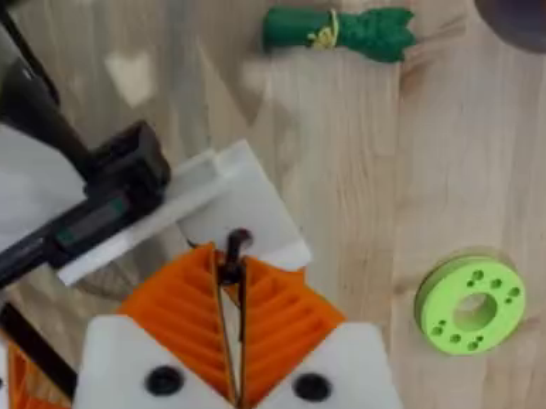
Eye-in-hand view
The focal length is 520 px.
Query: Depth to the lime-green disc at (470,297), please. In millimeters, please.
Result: 443mm
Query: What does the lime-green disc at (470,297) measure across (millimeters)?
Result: 86mm
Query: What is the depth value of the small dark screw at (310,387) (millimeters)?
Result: 140mm
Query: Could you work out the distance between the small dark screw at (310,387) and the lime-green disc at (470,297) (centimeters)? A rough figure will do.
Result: 35cm
